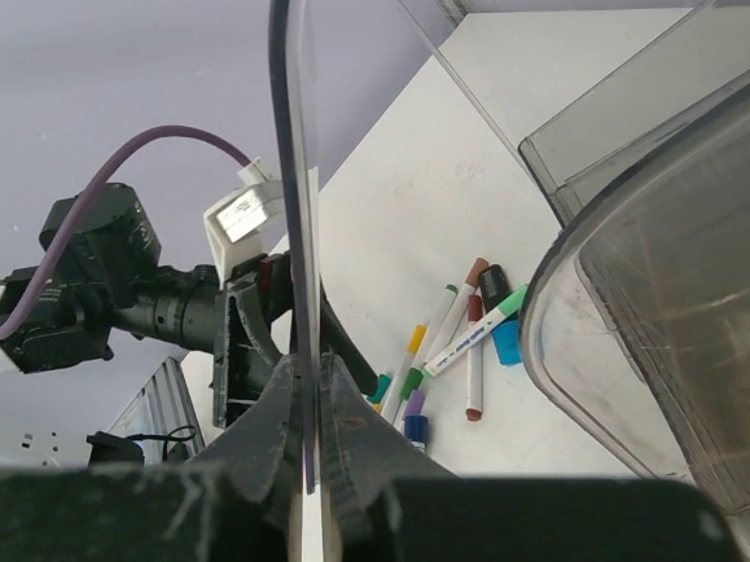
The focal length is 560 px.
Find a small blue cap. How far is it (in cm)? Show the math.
Pixel: (503, 333)
Edge pixels: (505, 322), (508, 364)
Apparent span = √((508 - 505)² + (364 - 322)²) = 42 px
Real span ≈ 3.6 cm
Distance = focal length · real span / apparent span = 560 · 3.6 / 42 = 48.0 cm
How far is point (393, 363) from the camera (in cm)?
56.2
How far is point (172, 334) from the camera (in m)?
0.414
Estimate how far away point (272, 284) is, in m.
0.407
